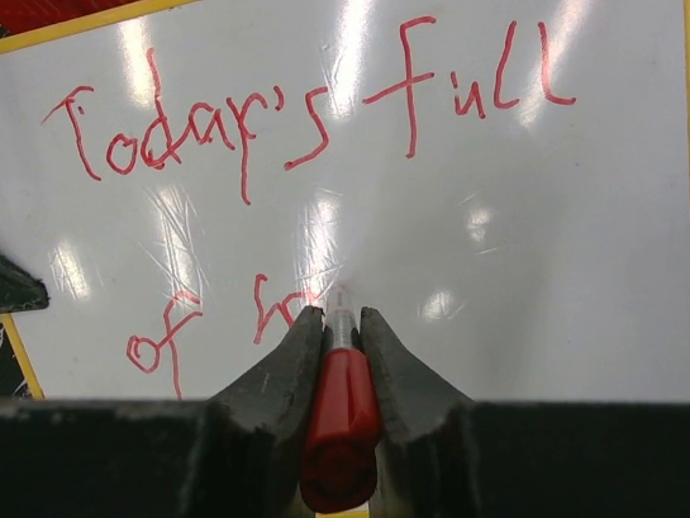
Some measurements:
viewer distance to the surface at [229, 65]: 0.223 m
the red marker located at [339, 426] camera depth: 0.078 m
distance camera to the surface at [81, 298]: 0.263 m
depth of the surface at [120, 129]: 0.238 m
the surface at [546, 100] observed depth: 0.213 m
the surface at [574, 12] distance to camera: 0.203 m
